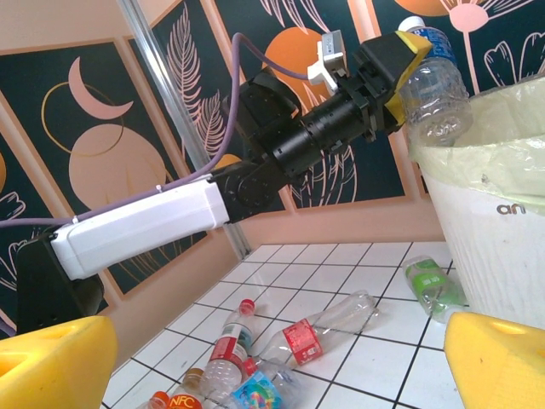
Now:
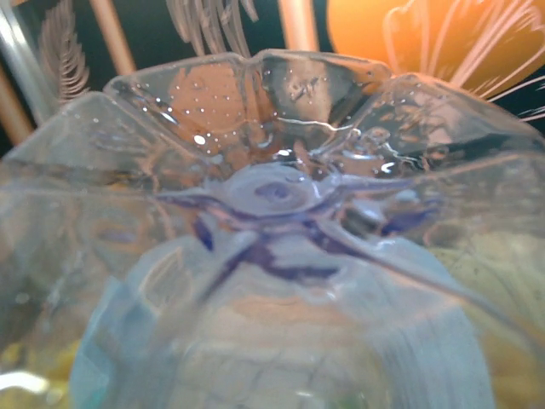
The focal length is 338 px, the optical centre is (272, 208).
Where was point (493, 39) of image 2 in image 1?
out of view
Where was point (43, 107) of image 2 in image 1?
[169, 98]
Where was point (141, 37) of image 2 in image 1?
[237, 22]
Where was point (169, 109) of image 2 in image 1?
out of view
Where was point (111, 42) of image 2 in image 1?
[216, 33]
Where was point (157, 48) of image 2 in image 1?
[249, 26]
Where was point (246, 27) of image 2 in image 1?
out of view
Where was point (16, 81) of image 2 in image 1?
[153, 80]
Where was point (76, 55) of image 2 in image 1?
[191, 51]
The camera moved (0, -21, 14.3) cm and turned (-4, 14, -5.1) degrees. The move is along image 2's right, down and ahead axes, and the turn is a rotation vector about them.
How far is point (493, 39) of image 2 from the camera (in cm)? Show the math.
Same point in image 1: out of view, so can't triangulate
Depth ≈ 37.0 cm
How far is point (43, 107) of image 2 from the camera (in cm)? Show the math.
Same point in image 1: (169, 98)
Lens distortion: small
Without the rotation = (169, 98) rotated by (4, -14, 5.1) degrees = (78, 43)
Parallax in y = 43 − 107 = -64 px
Pixels from centre = 43 − 208 = -165 px
Depth = (focal length × move down − pixels from centre × move ahead) ÷ parallax = (338 × (-21) − (-165) × 14.3) ÷ (-64) = (-7098 − (-2359.5)) ÷ (-64) = -4738.5 ÷ (-64) = 74.0 cm
